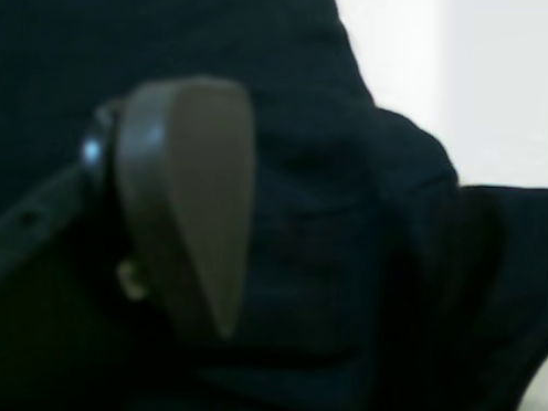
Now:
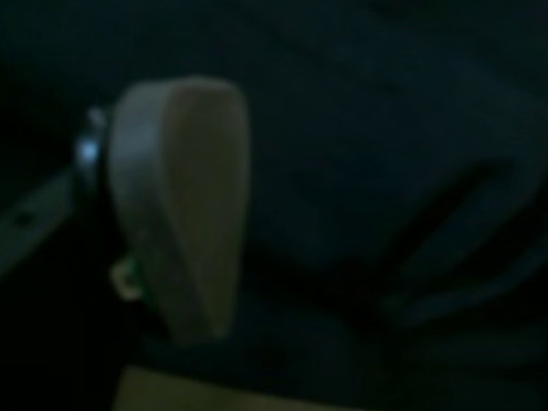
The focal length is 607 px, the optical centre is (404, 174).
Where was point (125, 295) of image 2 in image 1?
on the gripper
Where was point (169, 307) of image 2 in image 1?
on the gripper
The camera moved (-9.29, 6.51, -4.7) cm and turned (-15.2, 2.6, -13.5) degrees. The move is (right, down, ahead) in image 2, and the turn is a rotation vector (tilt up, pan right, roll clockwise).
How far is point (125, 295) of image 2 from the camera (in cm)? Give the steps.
Match in image 1: it moves with the camera, so can't triangulate
Depth: about 8.2 cm
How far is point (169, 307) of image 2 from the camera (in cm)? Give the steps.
Match in image 1: it moves with the camera, so can't triangulate
Depth: about 8.4 cm
